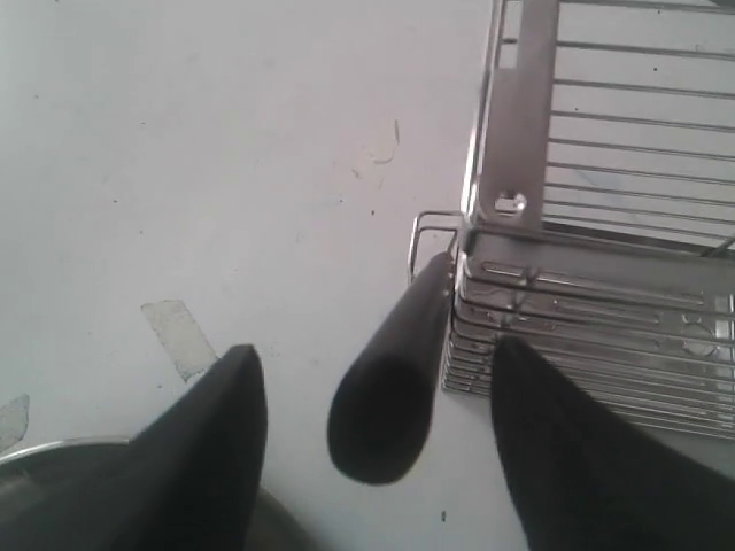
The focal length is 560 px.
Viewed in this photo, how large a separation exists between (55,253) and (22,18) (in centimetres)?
18.4

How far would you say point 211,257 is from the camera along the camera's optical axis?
0.322m

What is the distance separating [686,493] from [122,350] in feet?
0.953

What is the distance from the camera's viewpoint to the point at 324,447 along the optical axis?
283 millimetres

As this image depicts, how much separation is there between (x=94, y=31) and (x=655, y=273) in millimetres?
400

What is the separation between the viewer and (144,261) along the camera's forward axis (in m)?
0.322

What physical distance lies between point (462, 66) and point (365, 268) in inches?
6.08

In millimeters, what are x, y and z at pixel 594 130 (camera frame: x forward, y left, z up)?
(351, -141, 75)

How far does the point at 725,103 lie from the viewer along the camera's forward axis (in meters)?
0.357

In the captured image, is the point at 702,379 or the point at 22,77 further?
the point at 22,77

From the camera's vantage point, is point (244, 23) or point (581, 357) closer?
point (581, 357)

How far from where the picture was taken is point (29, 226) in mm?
331

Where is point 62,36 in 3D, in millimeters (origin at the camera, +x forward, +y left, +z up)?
(385, 205, 145)

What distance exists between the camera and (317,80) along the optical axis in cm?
36.9

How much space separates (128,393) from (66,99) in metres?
0.197

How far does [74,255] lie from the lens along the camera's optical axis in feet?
1.062

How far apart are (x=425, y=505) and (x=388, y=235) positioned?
142 millimetres

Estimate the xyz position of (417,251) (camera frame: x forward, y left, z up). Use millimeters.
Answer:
(321, -29, 0)

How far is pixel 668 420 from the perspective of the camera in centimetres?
28.4

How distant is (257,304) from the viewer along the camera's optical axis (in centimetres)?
31.1

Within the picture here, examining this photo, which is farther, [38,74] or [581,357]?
[38,74]
